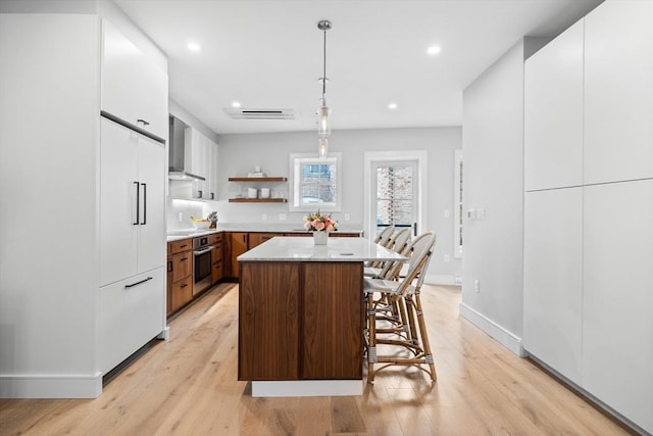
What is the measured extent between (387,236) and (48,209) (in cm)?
293

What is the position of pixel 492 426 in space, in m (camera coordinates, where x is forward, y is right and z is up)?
(1.97, 0.87, -1.09)

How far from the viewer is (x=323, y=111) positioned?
2.87 m

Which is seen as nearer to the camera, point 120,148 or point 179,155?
point 120,148

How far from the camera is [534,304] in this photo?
2.82 m

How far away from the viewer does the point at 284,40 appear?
3.11 metres

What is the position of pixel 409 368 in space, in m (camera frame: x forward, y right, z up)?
(2.74, 0.60, -1.09)

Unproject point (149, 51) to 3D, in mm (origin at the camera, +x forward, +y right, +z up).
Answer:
(3076, -1448, 1360)

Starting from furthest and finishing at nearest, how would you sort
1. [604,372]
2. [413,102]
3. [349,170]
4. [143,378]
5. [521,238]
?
[349,170] → [413,102] → [521,238] → [143,378] → [604,372]

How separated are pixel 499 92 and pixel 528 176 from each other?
3.14ft

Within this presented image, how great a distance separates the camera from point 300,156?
6.41 meters

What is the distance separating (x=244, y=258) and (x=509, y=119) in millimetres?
2537

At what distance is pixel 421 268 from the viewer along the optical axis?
2486mm

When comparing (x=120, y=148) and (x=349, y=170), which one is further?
(x=349, y=170)

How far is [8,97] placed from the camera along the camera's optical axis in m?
2.24

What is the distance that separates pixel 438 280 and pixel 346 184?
218cm

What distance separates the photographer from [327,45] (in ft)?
10.5

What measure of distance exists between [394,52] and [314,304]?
2366mm

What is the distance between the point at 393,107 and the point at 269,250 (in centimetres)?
322

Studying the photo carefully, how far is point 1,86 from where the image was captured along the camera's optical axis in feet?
7.34

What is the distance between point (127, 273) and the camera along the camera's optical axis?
2.66 m

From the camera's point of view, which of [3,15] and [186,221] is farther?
[186,221]

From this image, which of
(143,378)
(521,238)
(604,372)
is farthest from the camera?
(521,238)
